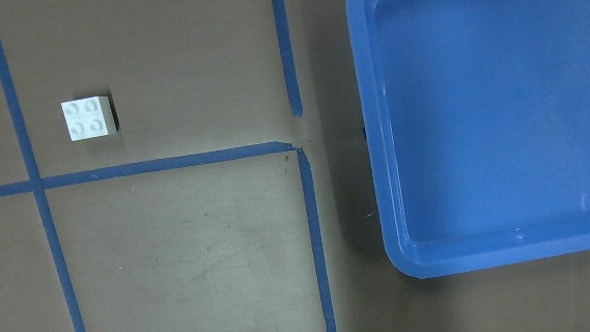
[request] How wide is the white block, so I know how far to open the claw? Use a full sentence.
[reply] Edge to edge, the white block spans 3.6 centimetres.
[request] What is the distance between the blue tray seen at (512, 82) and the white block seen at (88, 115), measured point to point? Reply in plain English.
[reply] Straight-line distance, the blue tray seen at (512, 82) to the white block seen at (88, 115): 36.2 centimetres.
